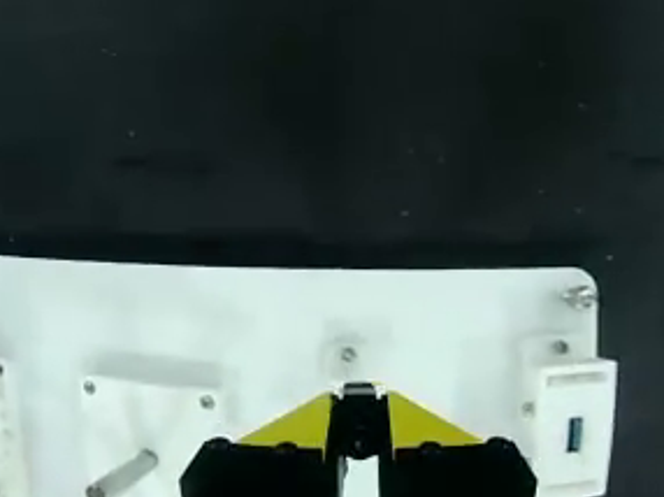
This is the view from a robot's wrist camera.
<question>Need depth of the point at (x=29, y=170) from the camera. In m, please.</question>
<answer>0.192 meters</answer>
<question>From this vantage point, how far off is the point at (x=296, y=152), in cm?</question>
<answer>18.2 centimeters</answer>
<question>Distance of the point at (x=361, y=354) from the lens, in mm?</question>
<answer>167 millimeters</answer>
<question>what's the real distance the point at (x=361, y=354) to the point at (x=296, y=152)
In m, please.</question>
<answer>0.078 meters</answer>
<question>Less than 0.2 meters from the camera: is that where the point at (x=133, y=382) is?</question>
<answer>yes</answer>
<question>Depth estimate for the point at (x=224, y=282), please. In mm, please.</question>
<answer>174 millimeters</answer>
